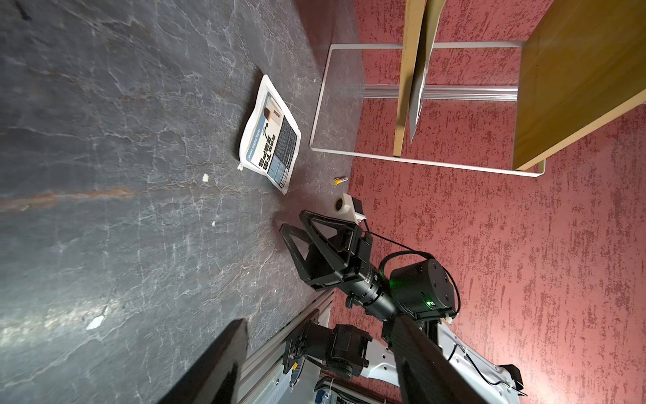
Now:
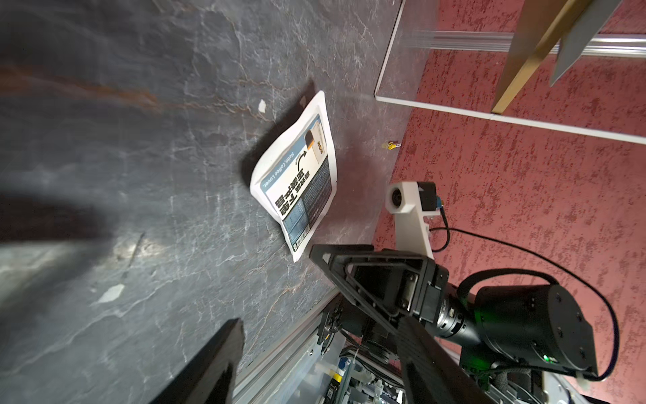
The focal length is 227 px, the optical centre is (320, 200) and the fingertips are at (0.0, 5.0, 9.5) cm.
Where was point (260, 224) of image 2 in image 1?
[210, 262]
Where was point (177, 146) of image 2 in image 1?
[142, 216]
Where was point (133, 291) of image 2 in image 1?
[110, 321]
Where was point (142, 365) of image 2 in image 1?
[114, 382]
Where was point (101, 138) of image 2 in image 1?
[94, 220]
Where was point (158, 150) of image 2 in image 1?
[130, 221]
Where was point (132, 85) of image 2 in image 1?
[114, 186]
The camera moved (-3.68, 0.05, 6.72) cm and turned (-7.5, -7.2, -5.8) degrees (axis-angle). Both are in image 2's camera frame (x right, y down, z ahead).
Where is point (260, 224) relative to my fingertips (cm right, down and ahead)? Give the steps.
Match in image 1: (210, 262)
Lens distortion: small
Corrected for the turn = (210, 262) rotated by (7.5, 7.2, 5.8) degrees = (242, 220)
Parallax in x = 242 − 260 = -18 px
Pixels from centre = 242 − 320 = -78 px
Depth = (focal length × move right − pixels from centre × move ahead) / parallax = (227 × (-3.68) − (-78) × 6.72) / (-18) = (-835.36 − (-524.16)) / (-18) = -311.2 / (-18) = 17.3 cm
Right of the camera = (x − centre x) × depth / focal length = (260 − 320) × 17.3 / 227 = -4.6 cm
Down from the camera = (y − centre y) × depth / focal length = (224 − 200) × 17.3 / 227 = 1.8 cm
Offset = (right, down, depth) − fingertips = (-4.6, 1.8, 17.3) − (0.0, 5.0, 9.5) = (-4.6, -3.2, 7.8) cm
Is that point where the fingertips would close? no
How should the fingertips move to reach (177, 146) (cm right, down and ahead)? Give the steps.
Match in image 1: (142, 216)
Lens distortion: small, but non-square pixels can throw off triangulation
Depth by eye ≈ 10.3 cm
Right of the camera ≈ -6.5 cm
Down from the camera ≈ -2.3 cm
Offset = (right, down, depth) − fingertips = (-6.5, -2.3, 10.3) − (0.0, 5.0, 9.5) = (-6.5, -7.3, 0.8) cm
Is that point where the fingertips would close? no
